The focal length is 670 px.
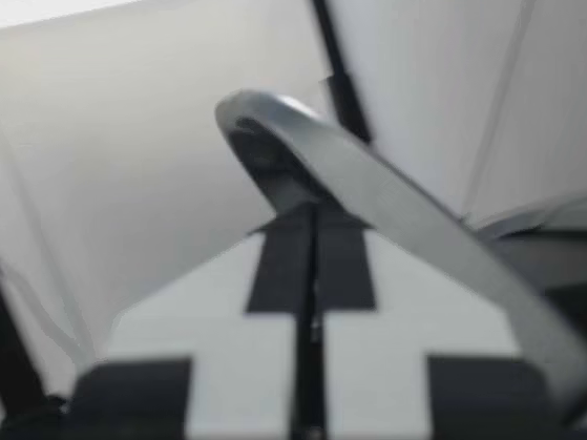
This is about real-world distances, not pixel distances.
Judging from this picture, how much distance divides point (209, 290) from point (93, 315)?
0.783 metres

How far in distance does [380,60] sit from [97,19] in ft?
1.077

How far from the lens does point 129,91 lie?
0.779 meters

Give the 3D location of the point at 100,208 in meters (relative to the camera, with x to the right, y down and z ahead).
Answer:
(-0.229, -0.014, 0.798)

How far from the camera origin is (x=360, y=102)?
0.718m

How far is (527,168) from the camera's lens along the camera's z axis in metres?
0.524

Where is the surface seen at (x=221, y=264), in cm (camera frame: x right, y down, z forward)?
(-0.9, 0.6, 8.5)

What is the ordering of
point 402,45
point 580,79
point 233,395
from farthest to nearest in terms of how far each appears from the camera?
point 402,45 > point 580,79 > point 233,395

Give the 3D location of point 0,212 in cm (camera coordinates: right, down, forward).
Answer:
(-34.0, -0.9, 78.2)

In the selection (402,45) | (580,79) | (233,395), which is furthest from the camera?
(402,45)

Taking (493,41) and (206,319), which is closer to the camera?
(206,319)

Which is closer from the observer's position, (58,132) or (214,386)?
(214,386)

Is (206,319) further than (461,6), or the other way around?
(461,6)

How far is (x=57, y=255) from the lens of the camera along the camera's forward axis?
800 mm

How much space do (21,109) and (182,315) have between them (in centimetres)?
76.6

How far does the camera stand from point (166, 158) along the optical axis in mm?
798

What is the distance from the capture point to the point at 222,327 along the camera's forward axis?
0.071m

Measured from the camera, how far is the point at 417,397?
2.39 inches

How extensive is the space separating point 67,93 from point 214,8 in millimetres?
195

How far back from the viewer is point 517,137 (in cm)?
52.5

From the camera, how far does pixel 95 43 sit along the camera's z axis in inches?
30.09

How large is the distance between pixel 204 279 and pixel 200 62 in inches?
28.88
